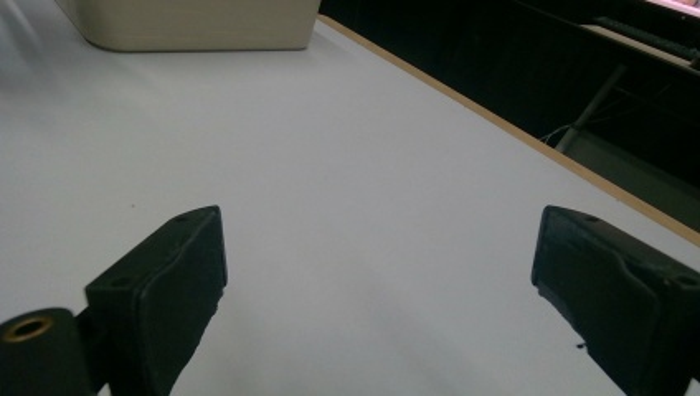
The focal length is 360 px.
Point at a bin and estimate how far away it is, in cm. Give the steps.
Location: (190, 25)
Edges: (75, 26), (312, 26)
Span in the image = 312 - 75 = 237 px
Physical span ≈ 23.9 cm
Depth = focal length · physical span / span in the image = 360 · 23.9 / 237 = 36.3 cm
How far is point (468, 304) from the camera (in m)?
0.207
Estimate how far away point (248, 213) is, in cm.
21.4
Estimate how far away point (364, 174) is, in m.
0.280
